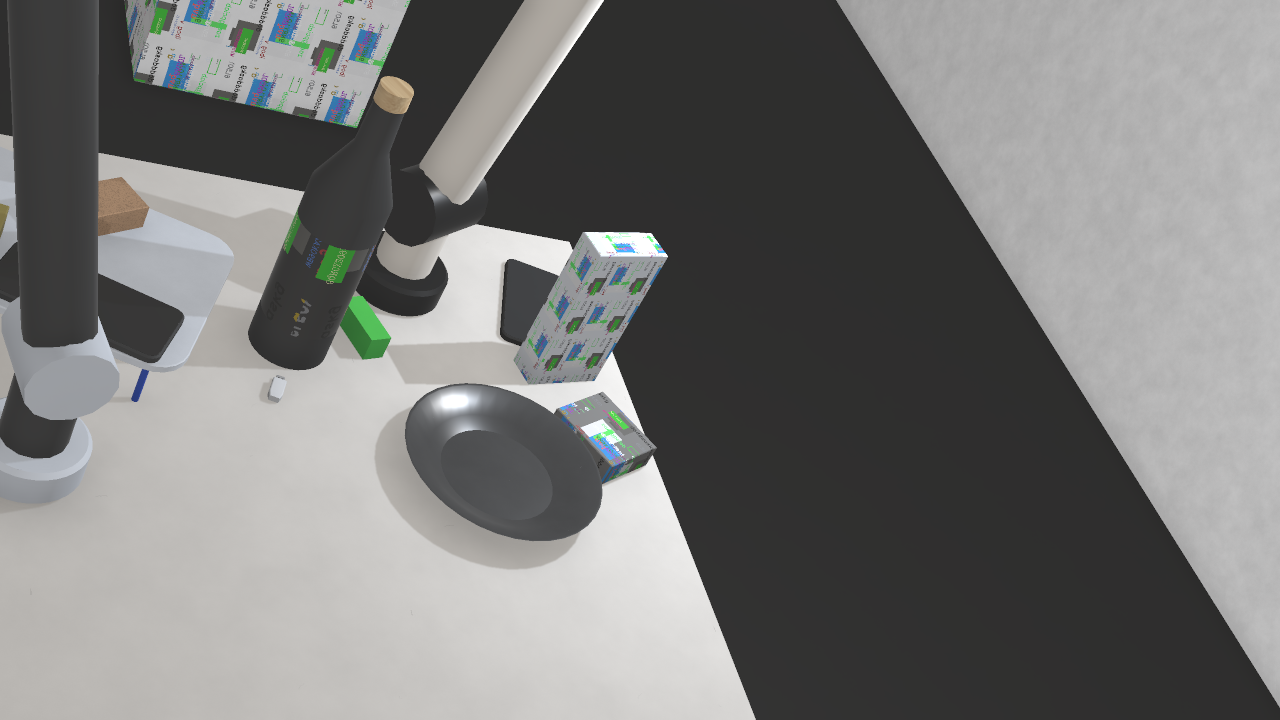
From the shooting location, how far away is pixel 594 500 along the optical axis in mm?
1510

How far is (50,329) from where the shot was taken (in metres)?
1.147

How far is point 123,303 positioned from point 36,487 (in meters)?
0.193

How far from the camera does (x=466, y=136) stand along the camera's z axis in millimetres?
1503

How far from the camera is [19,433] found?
121.8 centimetres

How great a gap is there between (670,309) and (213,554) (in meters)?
2.284

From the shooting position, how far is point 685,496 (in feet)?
10.042

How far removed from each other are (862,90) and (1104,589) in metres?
1.981

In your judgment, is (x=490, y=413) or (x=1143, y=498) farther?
(x=1143, y=498)

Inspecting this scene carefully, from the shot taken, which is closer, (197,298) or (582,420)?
(197,298)

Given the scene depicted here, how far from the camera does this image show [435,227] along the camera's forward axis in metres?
1.545

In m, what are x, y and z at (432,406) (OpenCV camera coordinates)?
(-0.196, 0.044, 1.511)

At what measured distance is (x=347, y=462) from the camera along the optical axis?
143.4 centimetres

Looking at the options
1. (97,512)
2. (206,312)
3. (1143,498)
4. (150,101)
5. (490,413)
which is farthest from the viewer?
(1143,498)

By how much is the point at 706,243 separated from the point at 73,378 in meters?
2.705

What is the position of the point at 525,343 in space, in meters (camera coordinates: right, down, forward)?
(-0.117, -0.017, 1.633)

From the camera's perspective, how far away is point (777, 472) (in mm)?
3251

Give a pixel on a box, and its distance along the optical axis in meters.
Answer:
(607, 435), 1.584 meters
